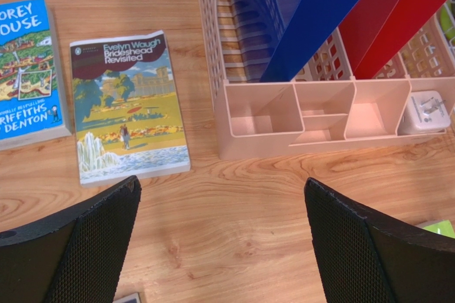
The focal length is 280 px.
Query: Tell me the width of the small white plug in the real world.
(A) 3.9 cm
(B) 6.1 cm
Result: (B)
